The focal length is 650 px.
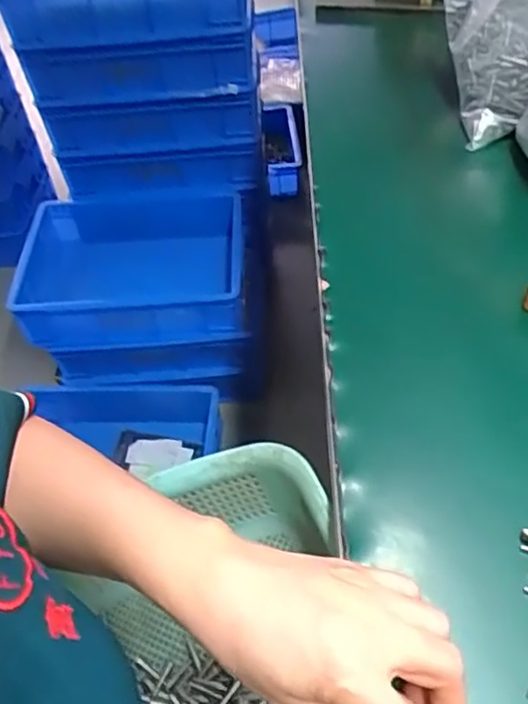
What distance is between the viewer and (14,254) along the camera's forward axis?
5.168ft

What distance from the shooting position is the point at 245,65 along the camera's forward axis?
3.653ft

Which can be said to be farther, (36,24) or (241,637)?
(36,24)

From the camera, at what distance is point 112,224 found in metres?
1.31

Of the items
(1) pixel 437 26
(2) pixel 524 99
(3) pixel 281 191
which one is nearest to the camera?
(2) pixel 524 99

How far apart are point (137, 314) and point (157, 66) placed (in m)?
0.42

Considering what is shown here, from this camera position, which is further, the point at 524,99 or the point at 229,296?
the point at 229,296

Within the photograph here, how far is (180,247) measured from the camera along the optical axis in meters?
1.33

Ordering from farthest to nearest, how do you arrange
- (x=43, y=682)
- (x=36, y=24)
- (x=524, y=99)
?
(x=36, y=24) > (x=524, y=99) > (x=43, y=682)

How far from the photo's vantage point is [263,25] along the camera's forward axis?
7.299ft

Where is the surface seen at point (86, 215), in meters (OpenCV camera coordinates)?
(-0.356, -0.273, 1.303)

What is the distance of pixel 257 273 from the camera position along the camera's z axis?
54.13 inches

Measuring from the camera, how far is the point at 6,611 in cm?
25.3

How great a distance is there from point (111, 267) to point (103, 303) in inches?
9.42

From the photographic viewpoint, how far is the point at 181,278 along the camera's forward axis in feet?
4.43

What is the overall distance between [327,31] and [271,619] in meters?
0.72

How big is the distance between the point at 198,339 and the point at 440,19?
65.3cm

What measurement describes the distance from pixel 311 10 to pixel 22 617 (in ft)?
2.49

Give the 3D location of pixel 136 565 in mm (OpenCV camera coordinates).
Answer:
(-62, 104, 314)

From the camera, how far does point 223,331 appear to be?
3.836 feet

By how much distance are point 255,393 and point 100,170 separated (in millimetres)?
519

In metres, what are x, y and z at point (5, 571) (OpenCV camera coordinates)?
(-0.105, 0.090, 0.265)

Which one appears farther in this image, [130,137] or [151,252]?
[151,252]
